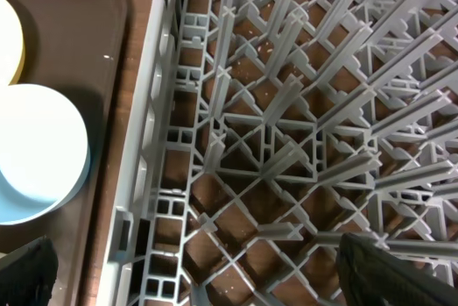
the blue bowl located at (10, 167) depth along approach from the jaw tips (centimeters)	16.8
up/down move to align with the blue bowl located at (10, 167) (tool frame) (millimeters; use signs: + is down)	+50
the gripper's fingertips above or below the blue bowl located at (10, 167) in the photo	below
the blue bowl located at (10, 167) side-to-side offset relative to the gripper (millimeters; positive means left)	+173
